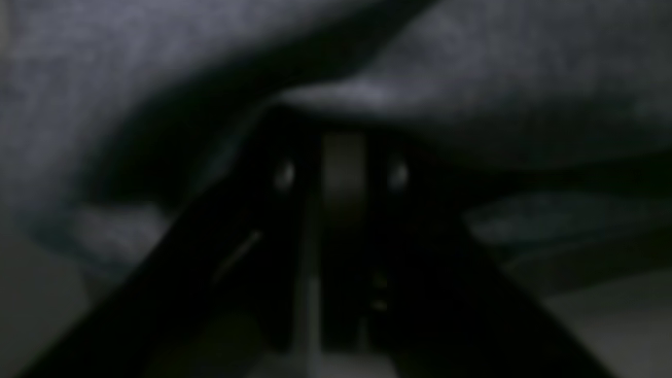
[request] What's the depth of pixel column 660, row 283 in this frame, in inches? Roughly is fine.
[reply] Roughly 5 in from the viewpoint.
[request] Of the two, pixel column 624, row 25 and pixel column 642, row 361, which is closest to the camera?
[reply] Pixel column 624, row 25 is nearer the lens.
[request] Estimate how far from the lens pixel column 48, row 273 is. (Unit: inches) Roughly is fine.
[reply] The camera is 5 in from pixel column 48, row 273.
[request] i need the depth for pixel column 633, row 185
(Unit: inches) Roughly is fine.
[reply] Looks like 5 in.
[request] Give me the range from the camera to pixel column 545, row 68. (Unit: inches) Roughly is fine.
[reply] 4 in.
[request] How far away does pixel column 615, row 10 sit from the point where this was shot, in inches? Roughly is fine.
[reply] Estimated at 4 in.
